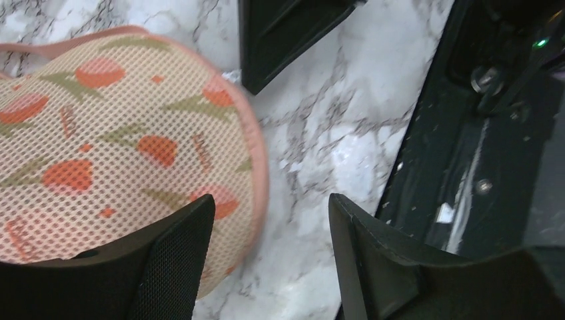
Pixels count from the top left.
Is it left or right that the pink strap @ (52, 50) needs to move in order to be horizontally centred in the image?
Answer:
right
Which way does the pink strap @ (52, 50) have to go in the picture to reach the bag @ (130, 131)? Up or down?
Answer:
down
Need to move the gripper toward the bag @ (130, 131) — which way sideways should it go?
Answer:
left
